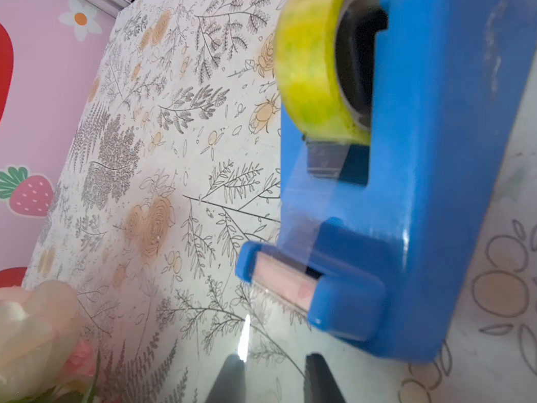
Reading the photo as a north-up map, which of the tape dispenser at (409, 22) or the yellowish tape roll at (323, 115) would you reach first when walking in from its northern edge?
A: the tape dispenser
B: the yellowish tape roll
A
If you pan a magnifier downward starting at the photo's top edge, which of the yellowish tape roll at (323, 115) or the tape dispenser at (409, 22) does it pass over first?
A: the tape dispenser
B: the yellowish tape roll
A
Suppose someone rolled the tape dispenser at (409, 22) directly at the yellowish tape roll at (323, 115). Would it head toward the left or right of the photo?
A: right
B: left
B
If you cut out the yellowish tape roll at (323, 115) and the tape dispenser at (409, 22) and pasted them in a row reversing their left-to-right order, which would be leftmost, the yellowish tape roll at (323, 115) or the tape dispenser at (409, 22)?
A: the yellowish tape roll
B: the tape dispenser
B
